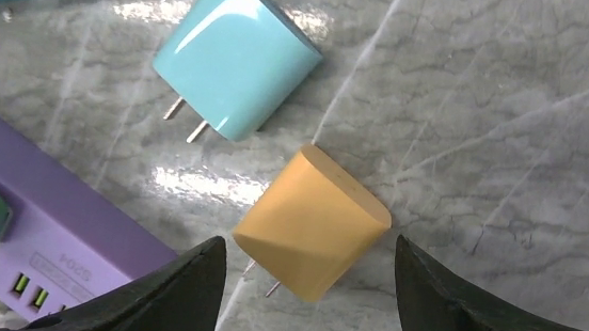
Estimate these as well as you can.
If the next step is backing off from the purple power strip near 76,248, which way, left or right in the camera image, should the gripper head?
A) right
B) left
A)
After exchanging the two side halves of this picture, would the right half contain the purple power strip near 76,248?
A) yes
B) no
A)
